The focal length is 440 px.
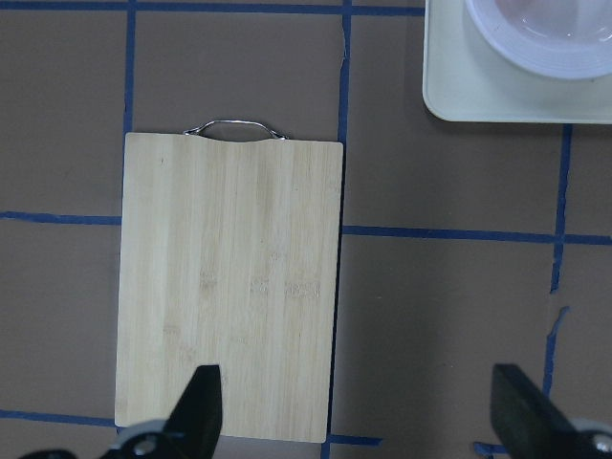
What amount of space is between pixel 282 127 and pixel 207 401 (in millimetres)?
397

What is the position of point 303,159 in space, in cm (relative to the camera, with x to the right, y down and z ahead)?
(-0.5, -7.8, 48.2)

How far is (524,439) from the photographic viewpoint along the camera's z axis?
4.80 inches

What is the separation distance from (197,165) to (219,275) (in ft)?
0.407

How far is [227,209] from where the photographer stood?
48.9 centimetres

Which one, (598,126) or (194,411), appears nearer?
(194,411)

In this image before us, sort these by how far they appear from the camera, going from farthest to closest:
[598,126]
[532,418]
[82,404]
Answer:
[82,404] > [598,126] > [532,418]

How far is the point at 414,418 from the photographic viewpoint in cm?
49.7

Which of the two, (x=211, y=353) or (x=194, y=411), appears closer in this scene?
(x=194, y=411)

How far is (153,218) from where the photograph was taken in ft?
1.625

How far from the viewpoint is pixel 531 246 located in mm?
479

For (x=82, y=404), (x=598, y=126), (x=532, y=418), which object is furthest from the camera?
(x=82, y=404)

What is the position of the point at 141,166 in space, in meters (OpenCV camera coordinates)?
(-0.186, -0.072, 0.493)

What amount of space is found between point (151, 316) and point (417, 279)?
0.301 metres

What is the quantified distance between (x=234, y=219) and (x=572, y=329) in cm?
38.6

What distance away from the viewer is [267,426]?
19.56 inches

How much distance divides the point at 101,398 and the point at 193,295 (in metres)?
0.169

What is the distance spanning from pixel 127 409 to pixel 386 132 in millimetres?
429

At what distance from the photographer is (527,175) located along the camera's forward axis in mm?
478

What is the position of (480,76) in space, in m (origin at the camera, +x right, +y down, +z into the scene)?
(0.184, -0.167, 0.475)

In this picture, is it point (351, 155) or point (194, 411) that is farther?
point (351, 155)

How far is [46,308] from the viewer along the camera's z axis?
0.518 meters

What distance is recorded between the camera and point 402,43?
1.578 ft
